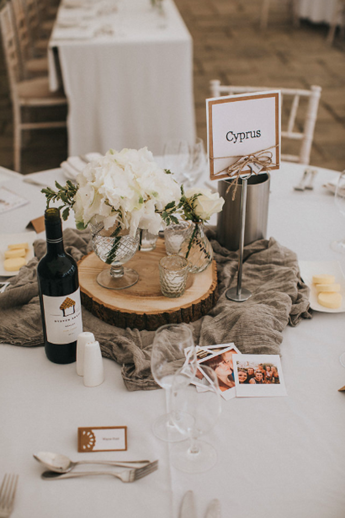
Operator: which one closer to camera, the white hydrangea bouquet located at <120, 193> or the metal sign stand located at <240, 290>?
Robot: The white hydrangea bouquet.
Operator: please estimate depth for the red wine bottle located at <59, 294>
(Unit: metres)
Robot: About 1.465m.
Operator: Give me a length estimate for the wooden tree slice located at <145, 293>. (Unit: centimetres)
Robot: About 28.8cm.
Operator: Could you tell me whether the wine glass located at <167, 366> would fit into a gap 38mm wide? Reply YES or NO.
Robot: NO.
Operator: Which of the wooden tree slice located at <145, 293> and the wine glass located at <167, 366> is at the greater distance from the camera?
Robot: The wooden tree slice.
